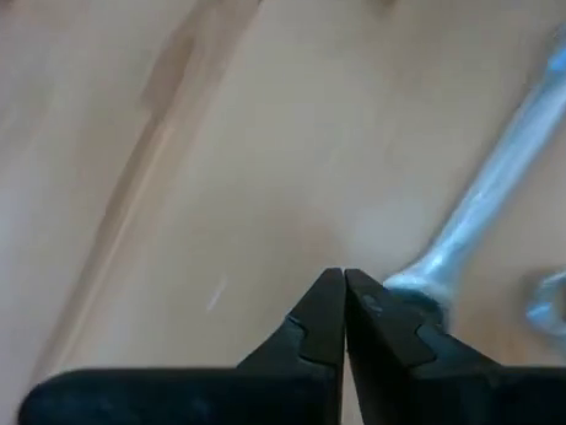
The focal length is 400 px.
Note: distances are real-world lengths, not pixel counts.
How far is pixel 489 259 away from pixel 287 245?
64 mm

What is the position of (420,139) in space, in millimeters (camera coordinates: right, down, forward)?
(46, -24, 130)

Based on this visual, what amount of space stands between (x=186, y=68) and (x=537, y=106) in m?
0.120

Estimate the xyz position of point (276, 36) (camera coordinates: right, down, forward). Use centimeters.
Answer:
(-0.2, -6.1, 13.8)

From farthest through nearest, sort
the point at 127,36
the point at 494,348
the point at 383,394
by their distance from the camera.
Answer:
the point at 127,36 → the point at 494,348 → the point at 383,394

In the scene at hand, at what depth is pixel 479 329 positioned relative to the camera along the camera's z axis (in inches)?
4.73

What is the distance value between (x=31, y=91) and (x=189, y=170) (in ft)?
0.204

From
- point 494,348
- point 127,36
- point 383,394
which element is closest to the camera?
point 383,394

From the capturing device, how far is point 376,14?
136 mm

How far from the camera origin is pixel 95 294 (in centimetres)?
13.0

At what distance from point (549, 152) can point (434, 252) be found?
0.170ft

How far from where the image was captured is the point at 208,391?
1.39 inches

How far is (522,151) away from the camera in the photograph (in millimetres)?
127

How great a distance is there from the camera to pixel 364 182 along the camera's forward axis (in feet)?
0.423

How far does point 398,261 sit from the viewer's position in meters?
0.124

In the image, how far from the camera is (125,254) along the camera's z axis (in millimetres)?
131

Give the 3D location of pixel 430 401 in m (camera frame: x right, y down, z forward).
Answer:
(0.019, 0.024, 0.050)

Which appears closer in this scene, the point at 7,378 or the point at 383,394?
the point at 383,394

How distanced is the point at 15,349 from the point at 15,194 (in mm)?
50

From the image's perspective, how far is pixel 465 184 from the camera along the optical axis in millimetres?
126

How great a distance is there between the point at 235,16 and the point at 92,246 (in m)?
0.091

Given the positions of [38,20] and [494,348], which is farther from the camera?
[38,20]

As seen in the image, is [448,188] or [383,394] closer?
[383,394]
